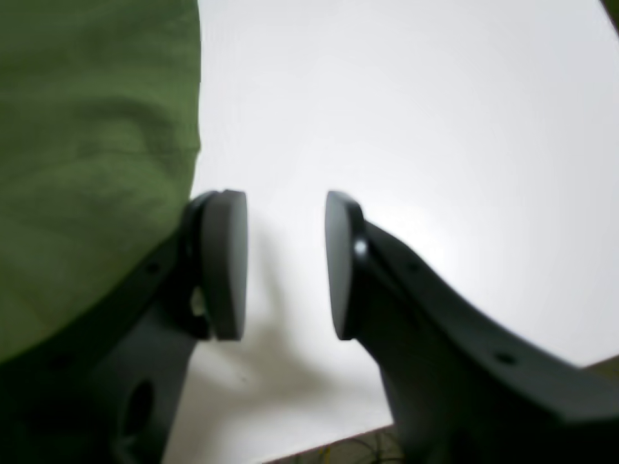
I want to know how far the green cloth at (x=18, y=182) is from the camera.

Roughly 194 millimeters.

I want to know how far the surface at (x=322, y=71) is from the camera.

Roughly 228 millimeters.

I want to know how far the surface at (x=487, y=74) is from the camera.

Roughly 233 millimeters.

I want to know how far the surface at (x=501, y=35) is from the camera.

Roughly 237 millimeters.

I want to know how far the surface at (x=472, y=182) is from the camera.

Roughly 226 millimeters.

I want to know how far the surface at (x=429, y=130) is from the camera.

Roughly 228 millimeters.

